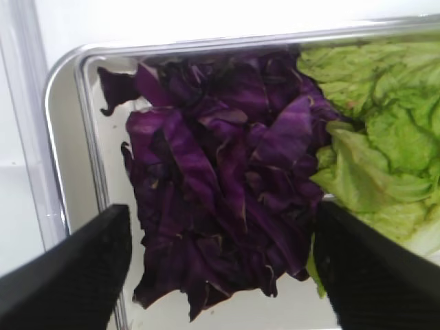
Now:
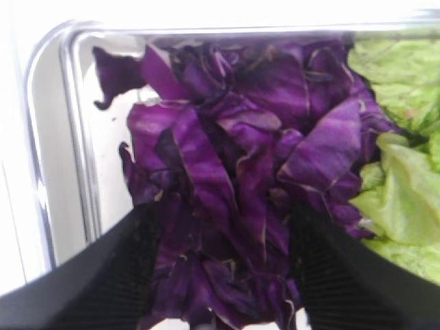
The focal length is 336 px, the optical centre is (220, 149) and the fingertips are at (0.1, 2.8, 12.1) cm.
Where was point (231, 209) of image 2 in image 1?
[215, 191]
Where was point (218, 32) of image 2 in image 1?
[191, 50]
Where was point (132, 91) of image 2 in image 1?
[129, 102]
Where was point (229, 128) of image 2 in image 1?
[207, 123]
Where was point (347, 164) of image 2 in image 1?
[303, 147]
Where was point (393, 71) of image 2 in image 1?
[333, 72]
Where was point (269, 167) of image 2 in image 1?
[243, 154]
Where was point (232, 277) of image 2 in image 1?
[220, 250]
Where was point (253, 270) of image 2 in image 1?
[236, 242]
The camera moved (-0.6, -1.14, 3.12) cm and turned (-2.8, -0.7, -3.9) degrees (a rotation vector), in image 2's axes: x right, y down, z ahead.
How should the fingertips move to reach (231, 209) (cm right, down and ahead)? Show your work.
In image 1: (215, 191)
Lens distortion: small
With the camera's turn undone = (215, 191) rotated by (2.8, 0.7, 3.9) degrees = (217, 174)
Parallax in y = 174 - 209 = -35 px
Pixels from centre = 174 - 149 = 25 px
Depth = (focal length * move down - pixels from centre * move ahead) / parallax = (336 * (-1.14) - 25 * 3.12) / (-35) = (-383.04 - 78) / (-35) = -461.04 / (-35) = 13.2 cm
Right of the camera = (x - centre x) * depth / focal length = (231 - 220) * 13.2 / 336 = 0.4 cm
Down from the camera = (y - centre y) * depth / focal length = (209 - 149) * 13.2 / 336 = 2.4 cm
Offset = (right, down, depth) - fingertips = (0.4, 2.4, 13.2) - (0.1, 2.8, 12.1) = (0.3, -0.4, 1.1) cm
Between the fingers? maybe
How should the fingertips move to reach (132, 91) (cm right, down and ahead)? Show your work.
In image 1: (129, 102)
Lens distortion: small
With the camera's turn undone = (129, 102) rotated by (2.8, 0.7, 3.9) degrees = (137, 79)
Parallax in y = 79 - 91 = -12 px
Pixels from centre = 79 - 149 = -70 px
Depth = (focal length * move down - pixels from centre * move ahead) / parallax = (336 * (-1.14) - (-70) * 3.12) / (-12) = (-383.04 - (-218.4)) / (-12) = -164.64 / (-12) = 13.7 cm
Right of the camera = (x - centre x) * depth / focal length = (132 - 220) * 13.7 / 336 = -3.6 cm
Down from the camera = (y - centre y) * depth / focal length = (91 - 149) * 13.7 / 336 = -2.4 cm
Offset = (right, down, depth) - fingertips = (-3.6, -2.4, 13.7) - (0.1, 2.8, 12.1) = (-3.7, -5.2, 1.6) cm
Between the fingers? no
